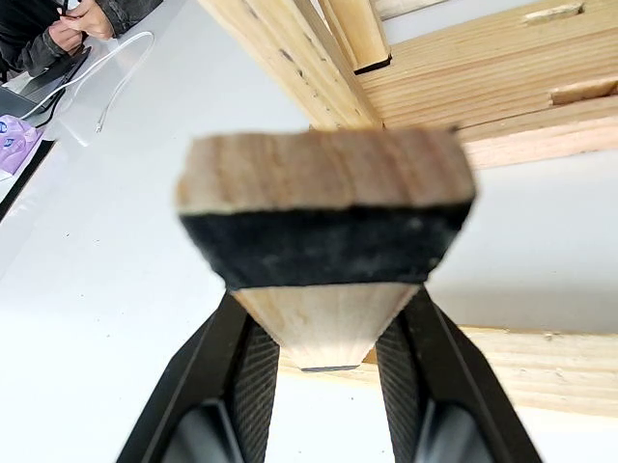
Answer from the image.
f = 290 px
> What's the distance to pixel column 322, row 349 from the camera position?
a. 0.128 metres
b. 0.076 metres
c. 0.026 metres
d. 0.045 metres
b. 0.076 metres
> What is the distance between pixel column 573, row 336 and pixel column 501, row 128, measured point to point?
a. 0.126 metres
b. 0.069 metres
a. 0.126 metres
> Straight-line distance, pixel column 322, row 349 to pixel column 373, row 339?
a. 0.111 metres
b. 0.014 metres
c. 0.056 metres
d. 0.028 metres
b. 0.014 metres
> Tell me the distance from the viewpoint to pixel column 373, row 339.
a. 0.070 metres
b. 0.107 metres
a. 0.070 metres
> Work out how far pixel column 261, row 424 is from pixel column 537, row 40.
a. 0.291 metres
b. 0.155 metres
a. 0.291 metres
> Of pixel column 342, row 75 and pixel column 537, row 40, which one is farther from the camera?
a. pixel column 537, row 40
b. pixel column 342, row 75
a. pixel column 537, row 40
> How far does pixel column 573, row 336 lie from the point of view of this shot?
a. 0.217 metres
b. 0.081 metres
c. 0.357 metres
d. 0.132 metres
d. 0.132 metres
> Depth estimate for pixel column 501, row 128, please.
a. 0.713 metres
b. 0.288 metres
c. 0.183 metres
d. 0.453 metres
c. 0.183 metres
